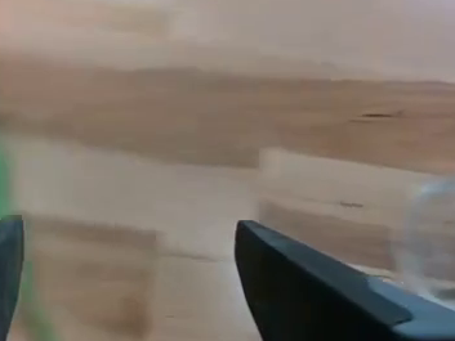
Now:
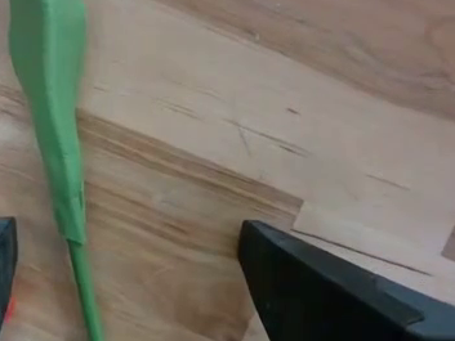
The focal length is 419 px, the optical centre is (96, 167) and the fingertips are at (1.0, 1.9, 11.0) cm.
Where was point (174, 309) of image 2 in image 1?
[99, 320]
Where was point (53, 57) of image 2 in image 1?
out of view
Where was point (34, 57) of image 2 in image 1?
out of view
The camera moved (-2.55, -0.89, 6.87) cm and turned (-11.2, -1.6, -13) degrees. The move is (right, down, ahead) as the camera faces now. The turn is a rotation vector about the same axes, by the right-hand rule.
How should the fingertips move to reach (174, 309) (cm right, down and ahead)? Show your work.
Same point in image 1: (99, 320)
Lens distortion: small
With the camera's turn undone = (99, 320) rotated by (11.2, 1.6, 13) degrees = (86, 231)
Disparity in x = 86 − 174 = -88 px
Pixels from centre = 86 − 96 = -10 px
Depth = (focal length × move right − pixels from centre × move ahead) ÷ disparity = (419 × (-2.55) − (-10) × 6.87) ÷ (-88) = (-1068.45 − (-68.7)) ÷ (-88) = -999.75 ÷ (-88) = 11.4 cm
Right of the camera = (x − centre x) × depth ÷ focal length = (174 − 96) × 11.4 ÷ 419 = 2.1 cm
Down from the camera = (y − centre y) × depth ÷ focal length = (309 − 167) × 11.4 ÷ 419 = 3.9 cm
Offset = (right, down, depth) − fingertips = (2.1, 3.9, 11.4) − (1.0, 1.9, 11.0) = (1.1, 2.0, 0.4) cm
Between the fingers? no
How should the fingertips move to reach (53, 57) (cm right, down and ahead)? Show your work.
Same point in image 1: out of view, so can't triangulate
Depth ≈ 9.3 cm
Right of the camera = (x − centre x) × depth ÷ focal length = (53 − 96) × 9.3 ÷ 419 = -1.0 cm
Down from the camera = (y − centre y) × depth ÷ focal length = (57 − 167) × 9.3 ÷ 419 = -2.4 cm
Offset = (right, down, depth) − fingertips = (-1.0, -2.4, 9.3) − (1.0, 1.9, 11.0) = (-2.0, -4.3, -1.7) cm
Between the fingers? no
